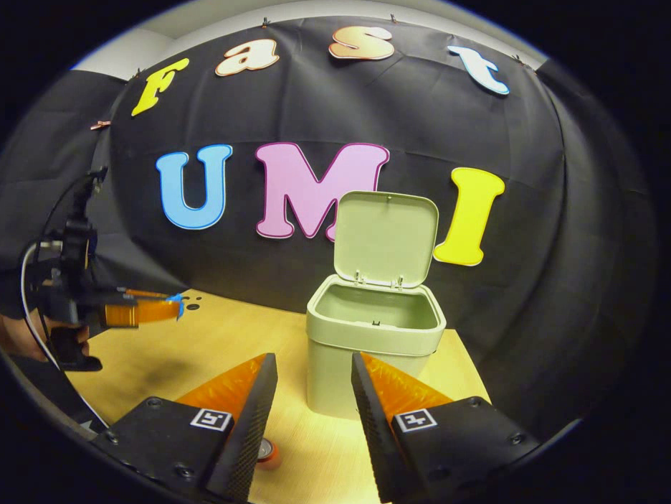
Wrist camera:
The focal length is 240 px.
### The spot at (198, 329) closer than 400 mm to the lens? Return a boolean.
False

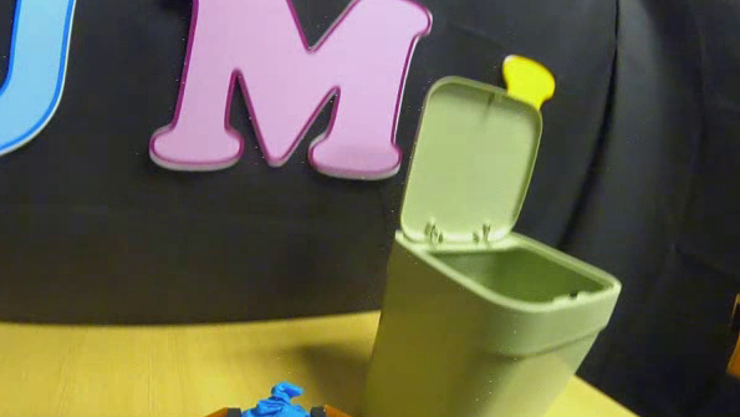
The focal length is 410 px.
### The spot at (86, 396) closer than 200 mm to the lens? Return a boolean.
False

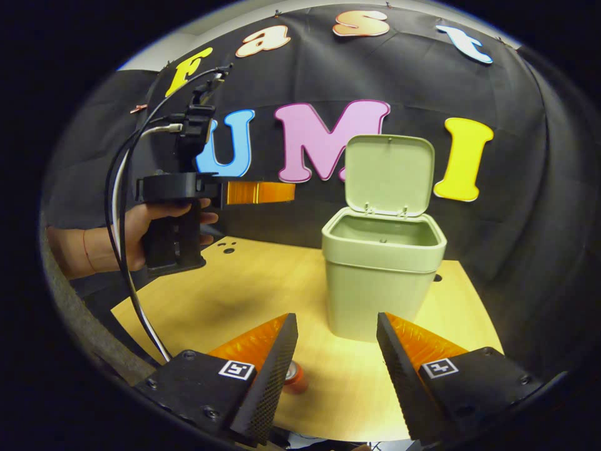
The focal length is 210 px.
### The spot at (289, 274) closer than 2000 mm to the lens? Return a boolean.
True

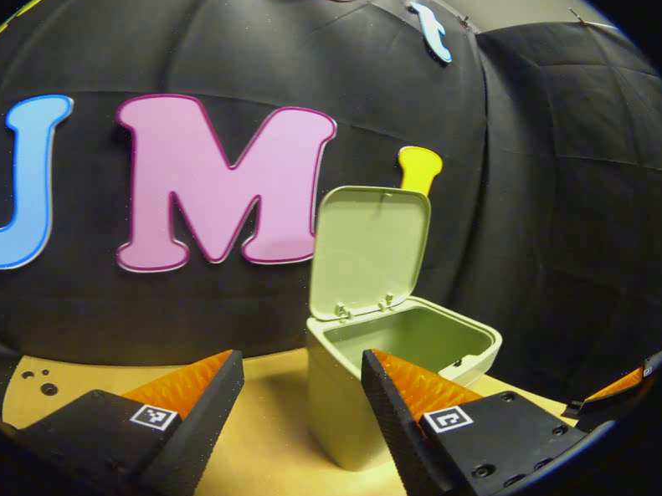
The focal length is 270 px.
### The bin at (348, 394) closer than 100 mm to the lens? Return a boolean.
False

